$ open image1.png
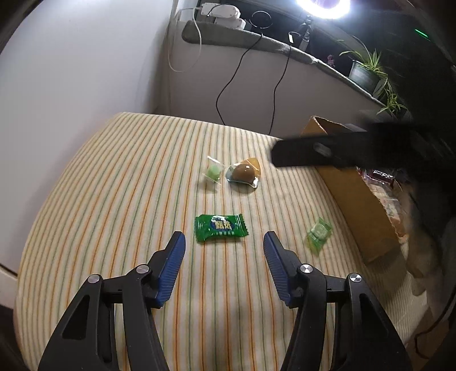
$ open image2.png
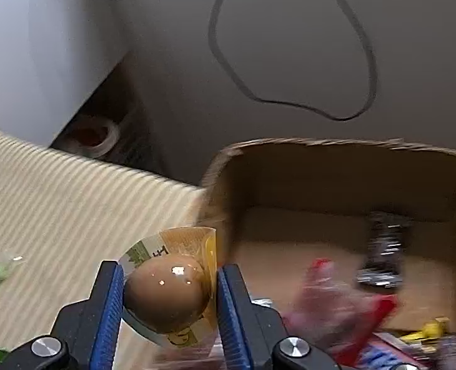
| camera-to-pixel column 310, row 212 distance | 26.5cm. |
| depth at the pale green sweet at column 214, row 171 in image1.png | 19.2cm. |
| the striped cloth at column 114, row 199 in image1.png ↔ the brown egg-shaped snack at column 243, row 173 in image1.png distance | 13.9cm. |
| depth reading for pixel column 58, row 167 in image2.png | 33.2cm. |
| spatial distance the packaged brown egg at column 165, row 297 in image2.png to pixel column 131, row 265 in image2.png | 1.6cm. |
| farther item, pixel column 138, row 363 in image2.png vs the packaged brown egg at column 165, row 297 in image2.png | Pixel column 138, row 363 in image2.png. |
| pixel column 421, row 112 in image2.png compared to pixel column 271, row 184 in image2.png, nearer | Pixel column 271, row 184 in image2.png. |
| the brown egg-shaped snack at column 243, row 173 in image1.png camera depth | 19.6cm. |
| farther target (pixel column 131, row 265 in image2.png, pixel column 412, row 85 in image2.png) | Pixel column 412, row 85 in image2.png. |
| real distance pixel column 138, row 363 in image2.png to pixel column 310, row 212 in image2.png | 15.4cm. |
